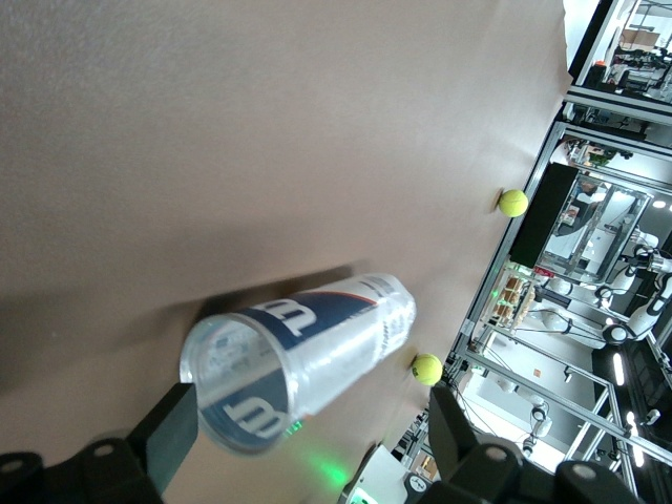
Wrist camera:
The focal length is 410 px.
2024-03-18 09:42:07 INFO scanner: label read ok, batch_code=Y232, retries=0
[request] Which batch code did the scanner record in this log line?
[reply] Batch code Y232
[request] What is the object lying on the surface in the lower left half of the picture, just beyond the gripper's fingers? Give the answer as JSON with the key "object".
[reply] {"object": "clear cylindrical container with a blue and white label"}
[request] The can at column 306, row 353 is further than the spot at column 45, row 116 by how much?
[reply] The range offset of the can at column 306, row 353 beyond the spot at column 45, row 116 is 9.4 centimetres.
[request] Checking: how far is the spot at column 153, row 474 from my camera right now?
[reply] From the lens, the spot at column 153, row 474 is about 11.7 centimetres away.
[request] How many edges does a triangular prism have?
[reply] Nine edges
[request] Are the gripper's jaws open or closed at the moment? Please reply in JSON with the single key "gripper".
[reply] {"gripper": "open"}
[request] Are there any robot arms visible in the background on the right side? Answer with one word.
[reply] Yes
[request] Hey, which is nearer the camera, the spot at column 196, row 138 or the spot at column 441, row 467?
[reply] Checking the spot at column 196, row 138 against the spot at column 441, row 467, the one with less depth is the spot at column 441, row 467.
